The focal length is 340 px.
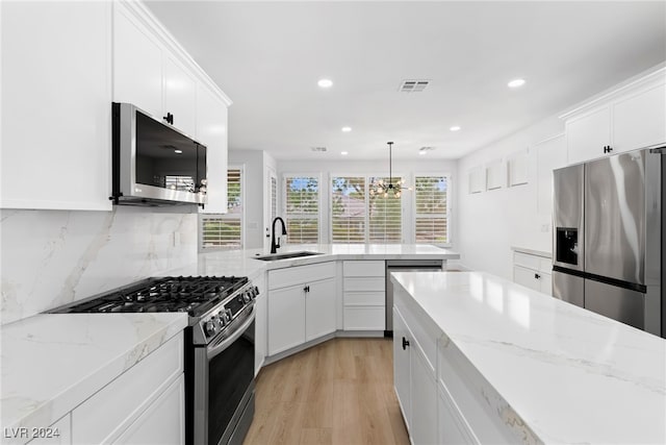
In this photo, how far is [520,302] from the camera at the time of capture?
143cm

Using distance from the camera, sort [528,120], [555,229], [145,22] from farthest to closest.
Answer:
1. [528,120]
2. [555,229]
3. [145,22]

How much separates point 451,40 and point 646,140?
162 cm

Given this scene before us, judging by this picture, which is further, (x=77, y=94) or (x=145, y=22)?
(x=145, y=22)

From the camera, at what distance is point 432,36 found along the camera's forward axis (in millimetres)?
2510

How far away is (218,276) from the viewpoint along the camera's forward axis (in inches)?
85.3

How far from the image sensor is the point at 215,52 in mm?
2764

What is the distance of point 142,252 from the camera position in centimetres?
209

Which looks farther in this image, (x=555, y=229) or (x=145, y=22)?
(x=555, y=229)

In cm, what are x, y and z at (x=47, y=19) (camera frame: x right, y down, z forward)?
(-95, -68, 114)

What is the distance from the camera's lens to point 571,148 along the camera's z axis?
3299 mm

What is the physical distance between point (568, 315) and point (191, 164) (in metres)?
1.98

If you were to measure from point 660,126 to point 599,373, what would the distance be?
258cm

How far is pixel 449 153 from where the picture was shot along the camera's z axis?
23.8 ft

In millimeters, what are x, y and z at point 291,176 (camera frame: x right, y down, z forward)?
(-964, -1074, 8039)

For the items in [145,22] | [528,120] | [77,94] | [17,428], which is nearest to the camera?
[17,428]

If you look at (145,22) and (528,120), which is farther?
(528,120)

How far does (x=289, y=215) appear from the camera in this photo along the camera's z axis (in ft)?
26.3

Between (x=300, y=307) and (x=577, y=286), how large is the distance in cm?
234

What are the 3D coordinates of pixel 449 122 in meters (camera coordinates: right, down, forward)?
(1.64, -1.41, 4.84)

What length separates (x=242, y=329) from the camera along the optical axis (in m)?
1.83

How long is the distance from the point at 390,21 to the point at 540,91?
2.22 m

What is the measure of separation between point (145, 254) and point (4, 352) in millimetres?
1209
